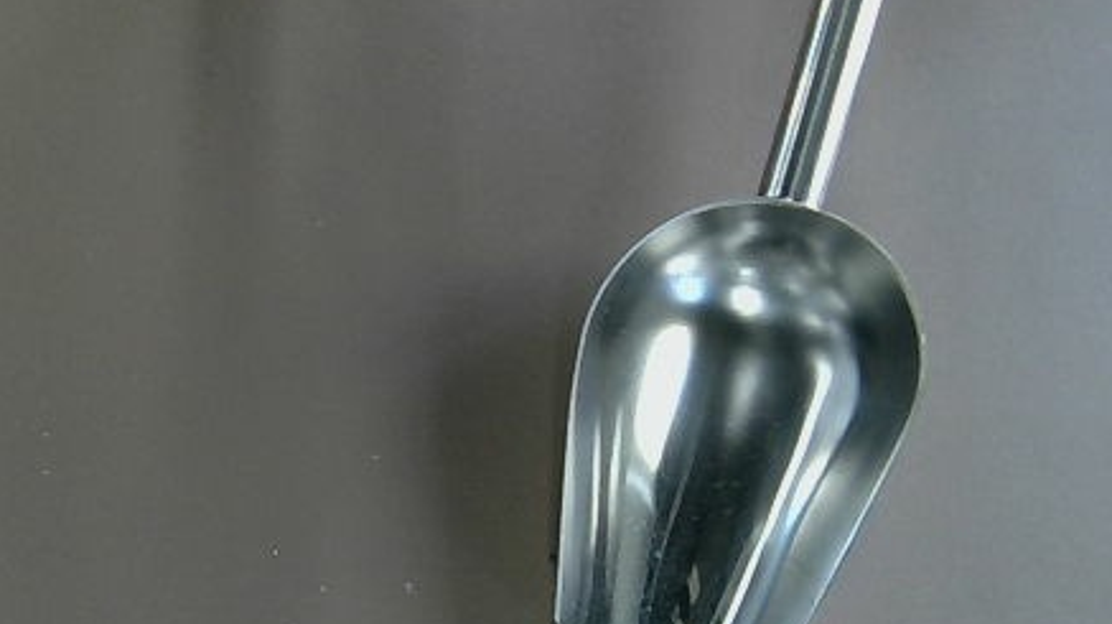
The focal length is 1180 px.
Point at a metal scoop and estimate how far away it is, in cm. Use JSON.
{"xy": [749, 360], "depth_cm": 34.8}
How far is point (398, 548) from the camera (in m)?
0.368
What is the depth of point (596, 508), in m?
0.347
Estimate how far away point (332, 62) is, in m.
0.382
